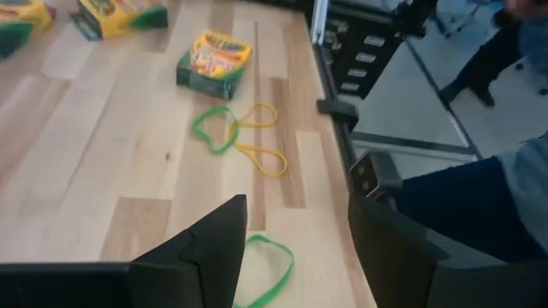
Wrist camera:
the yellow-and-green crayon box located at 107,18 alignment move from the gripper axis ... 23 centimeters to the left and 10 centimeters up
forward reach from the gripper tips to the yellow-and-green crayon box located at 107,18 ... 31 centimeters
